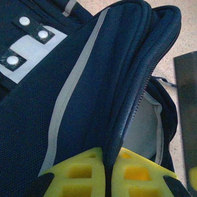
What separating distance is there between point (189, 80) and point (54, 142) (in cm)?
13.3

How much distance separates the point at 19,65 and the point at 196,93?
0.683 ft

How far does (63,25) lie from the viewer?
10.29 inches

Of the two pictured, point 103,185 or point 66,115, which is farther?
point 66,115

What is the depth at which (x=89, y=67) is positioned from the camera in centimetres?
13.0

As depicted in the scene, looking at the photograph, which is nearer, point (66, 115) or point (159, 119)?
point (66, 115)

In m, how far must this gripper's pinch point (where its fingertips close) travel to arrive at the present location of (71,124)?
0.046

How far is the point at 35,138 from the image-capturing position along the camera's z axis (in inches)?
5.47

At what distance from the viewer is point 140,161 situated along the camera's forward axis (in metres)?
0.072

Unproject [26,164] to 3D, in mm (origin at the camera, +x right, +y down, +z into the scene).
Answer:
(-59, 54, 133)

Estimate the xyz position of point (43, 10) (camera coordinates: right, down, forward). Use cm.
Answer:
(-8.9, -14.1, 25.9)

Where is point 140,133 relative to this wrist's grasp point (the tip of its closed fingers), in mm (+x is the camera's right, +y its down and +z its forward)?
(67, 27, 184)

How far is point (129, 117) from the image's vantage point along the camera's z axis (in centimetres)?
7.4

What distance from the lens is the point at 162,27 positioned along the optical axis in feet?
0.282

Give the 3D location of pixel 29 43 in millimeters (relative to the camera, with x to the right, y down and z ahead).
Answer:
(-97, -79, 229)

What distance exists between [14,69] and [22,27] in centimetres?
6.6

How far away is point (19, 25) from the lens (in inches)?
9.08

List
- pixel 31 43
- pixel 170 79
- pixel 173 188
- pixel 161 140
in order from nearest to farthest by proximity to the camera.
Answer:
pixel 173 188
pixel 31 43
pixel 161 140
pixel 170 79

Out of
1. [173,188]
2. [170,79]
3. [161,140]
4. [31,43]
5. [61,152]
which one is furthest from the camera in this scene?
[170,79]

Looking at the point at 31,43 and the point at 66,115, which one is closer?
the point at 66,115

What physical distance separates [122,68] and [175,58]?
102 mm

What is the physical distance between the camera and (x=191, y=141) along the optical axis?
0.135 m

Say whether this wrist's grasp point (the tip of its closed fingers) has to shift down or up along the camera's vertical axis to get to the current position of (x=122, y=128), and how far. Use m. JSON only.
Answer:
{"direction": "up", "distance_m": 0.020}

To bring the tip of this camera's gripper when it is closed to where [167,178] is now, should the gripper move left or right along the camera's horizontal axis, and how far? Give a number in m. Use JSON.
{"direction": "right", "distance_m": 0.021}

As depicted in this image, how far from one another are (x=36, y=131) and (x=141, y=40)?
11.3 cm

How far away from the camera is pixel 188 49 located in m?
0.420
